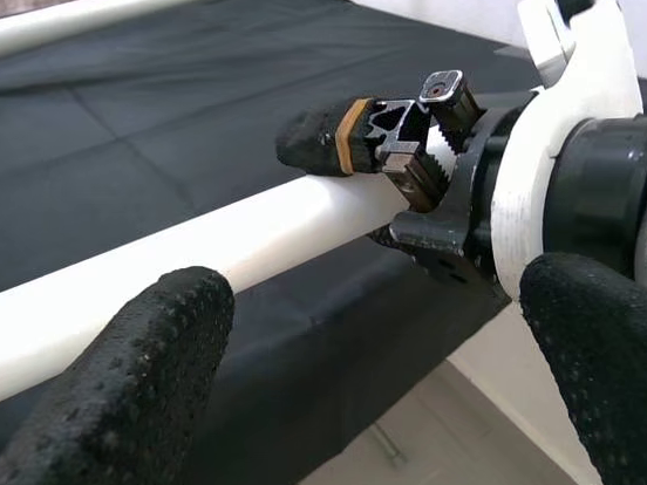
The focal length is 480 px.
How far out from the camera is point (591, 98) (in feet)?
0.413

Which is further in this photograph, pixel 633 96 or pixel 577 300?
pixel 633 96

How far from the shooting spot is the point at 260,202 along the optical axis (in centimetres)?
16.6

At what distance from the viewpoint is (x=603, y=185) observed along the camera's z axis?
0.106 meters

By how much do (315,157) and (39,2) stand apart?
1.045 metres

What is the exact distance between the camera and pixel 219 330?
0.097 m

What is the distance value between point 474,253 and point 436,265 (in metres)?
0.017

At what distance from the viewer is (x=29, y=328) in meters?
0.139

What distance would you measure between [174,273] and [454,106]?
8.6 centimetres

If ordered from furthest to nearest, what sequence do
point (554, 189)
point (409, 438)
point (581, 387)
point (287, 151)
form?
point (409, 438) → point (287, 151) → point (554, 189) → point (581, 387)

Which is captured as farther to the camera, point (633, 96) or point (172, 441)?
point (633, 96)

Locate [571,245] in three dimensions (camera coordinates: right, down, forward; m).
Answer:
(0.060, 0.001, 0.112)

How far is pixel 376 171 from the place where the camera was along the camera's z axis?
0.488 ft

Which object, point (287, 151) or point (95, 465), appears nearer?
point (95, 465)

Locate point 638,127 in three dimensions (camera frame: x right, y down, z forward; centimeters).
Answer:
(7.5, -2.7, 10.9)

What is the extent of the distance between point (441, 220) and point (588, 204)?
3.7cm

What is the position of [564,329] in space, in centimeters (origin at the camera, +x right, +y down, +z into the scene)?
(4.4, 1.6, 8.4)

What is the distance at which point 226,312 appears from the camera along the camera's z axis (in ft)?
0.336

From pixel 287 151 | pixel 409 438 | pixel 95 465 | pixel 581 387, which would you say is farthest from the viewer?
pixel 409 438

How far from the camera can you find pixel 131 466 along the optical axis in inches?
2.46

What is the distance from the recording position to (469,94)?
0.439 ft

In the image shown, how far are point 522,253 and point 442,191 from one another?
0.031m

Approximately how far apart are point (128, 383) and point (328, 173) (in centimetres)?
11.5
